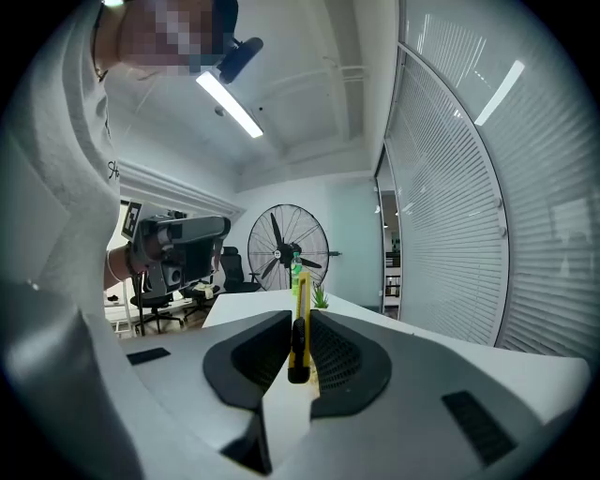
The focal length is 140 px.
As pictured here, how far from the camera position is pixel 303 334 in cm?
9.6

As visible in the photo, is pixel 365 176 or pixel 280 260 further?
pixel 365 176

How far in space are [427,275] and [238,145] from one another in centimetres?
377.7

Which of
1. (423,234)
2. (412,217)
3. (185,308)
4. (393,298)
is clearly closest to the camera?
(423,234)

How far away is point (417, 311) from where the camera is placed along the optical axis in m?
0.880

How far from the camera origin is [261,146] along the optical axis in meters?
2.788

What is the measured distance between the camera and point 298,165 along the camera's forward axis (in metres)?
2.836

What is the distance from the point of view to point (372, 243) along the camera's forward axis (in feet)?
7.278

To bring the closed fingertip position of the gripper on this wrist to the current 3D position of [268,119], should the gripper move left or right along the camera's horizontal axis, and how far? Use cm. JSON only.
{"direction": "left", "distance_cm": 60.3}

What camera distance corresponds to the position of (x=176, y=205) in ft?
6.883

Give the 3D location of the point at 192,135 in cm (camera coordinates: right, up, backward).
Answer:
(-220.3, 213.7, -205.2)

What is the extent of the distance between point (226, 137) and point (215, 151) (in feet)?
1.711

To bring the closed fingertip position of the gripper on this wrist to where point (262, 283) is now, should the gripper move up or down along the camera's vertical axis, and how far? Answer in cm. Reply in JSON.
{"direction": "down", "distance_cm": 34.7}

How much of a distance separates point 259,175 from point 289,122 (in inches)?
54.36

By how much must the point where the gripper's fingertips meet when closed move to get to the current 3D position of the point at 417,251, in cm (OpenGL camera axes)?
(95.5, -3.7, -85.6)

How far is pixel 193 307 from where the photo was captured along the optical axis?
1.988 meters

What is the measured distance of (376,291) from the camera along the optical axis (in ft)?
7.102

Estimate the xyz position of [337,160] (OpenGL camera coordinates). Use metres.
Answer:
(0.720, 1.609, -2.587)

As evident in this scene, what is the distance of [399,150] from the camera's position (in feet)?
3.544

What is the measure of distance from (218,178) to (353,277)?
3502 mm

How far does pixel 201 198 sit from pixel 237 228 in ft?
3.667

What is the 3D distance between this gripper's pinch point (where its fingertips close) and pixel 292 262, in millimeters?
700

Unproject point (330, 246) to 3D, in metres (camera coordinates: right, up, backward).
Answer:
(0.508, -0.096, -2.426)

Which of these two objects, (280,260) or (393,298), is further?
(393,298)

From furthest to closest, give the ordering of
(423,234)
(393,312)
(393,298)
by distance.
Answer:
(393,298)
(393,312)
(423,234)

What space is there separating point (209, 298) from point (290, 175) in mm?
2749

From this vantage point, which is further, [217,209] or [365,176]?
[217,209]
